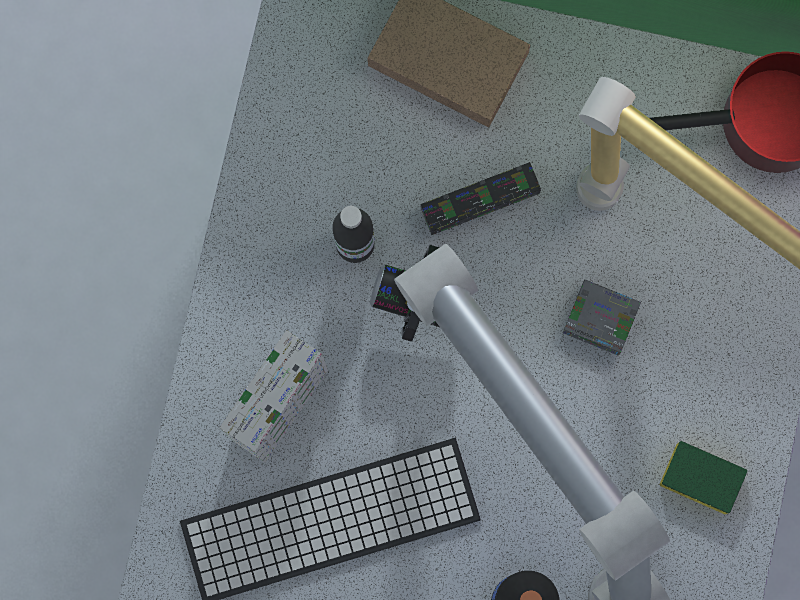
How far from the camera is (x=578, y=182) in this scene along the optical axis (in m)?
3.327

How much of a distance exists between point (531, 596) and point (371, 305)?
51.9 centimetres

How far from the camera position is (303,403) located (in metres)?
3.284

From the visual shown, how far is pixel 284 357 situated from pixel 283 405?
6.9 centimetres

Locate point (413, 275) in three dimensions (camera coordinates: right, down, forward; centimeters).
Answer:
(1.8, -3.2, 288.1)

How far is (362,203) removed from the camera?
335.8cm

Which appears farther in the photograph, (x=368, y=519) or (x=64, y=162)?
(x=64, y=162)

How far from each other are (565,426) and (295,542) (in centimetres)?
65.4

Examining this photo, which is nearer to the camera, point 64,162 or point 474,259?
point 474,259

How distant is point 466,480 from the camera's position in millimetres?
3280

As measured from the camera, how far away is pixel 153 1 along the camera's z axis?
425.4 cm

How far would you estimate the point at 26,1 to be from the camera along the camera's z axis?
4255 millimetres

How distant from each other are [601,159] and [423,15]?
0.432 m

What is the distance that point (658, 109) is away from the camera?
337.6 centimetres

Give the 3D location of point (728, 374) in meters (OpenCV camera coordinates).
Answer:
(0.499, 0.113, 3.315)

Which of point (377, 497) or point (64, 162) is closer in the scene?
point (377, 497)

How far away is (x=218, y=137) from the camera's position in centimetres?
421.3
